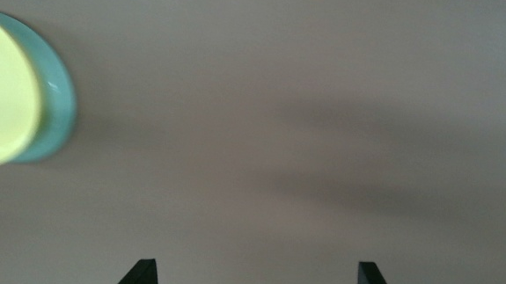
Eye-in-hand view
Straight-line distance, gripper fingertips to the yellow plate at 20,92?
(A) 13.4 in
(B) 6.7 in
A
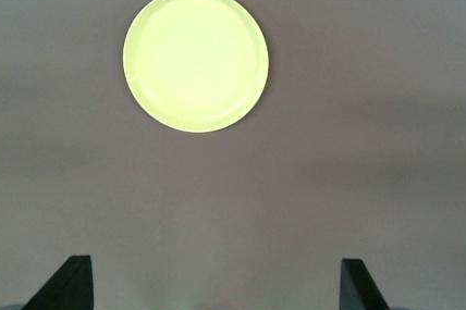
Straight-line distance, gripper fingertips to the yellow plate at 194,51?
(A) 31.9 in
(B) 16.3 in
B
